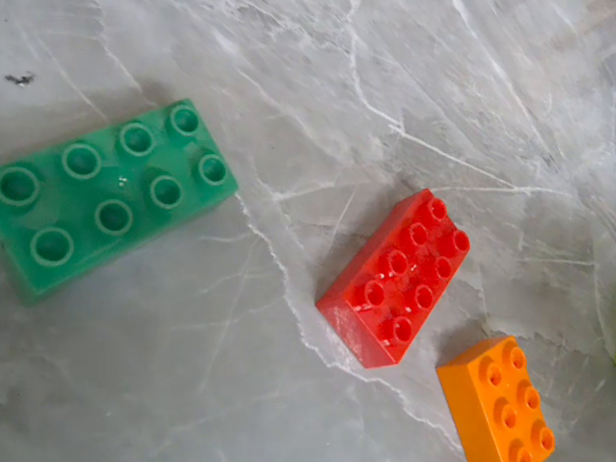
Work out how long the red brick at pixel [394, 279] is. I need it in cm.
about 6.6 centimeters

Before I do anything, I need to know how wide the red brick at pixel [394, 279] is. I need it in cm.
about 3.5 centimeters

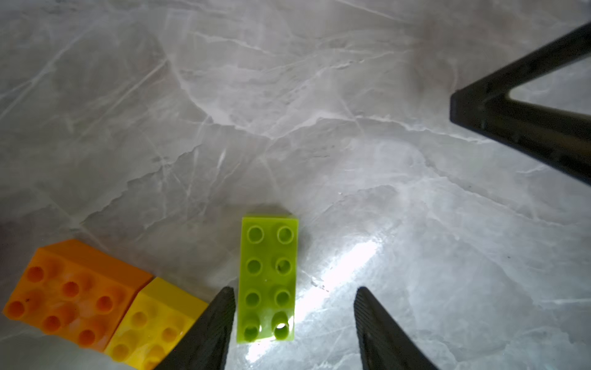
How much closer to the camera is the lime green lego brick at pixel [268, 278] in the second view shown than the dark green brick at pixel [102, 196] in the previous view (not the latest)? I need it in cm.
3.5 centimeters

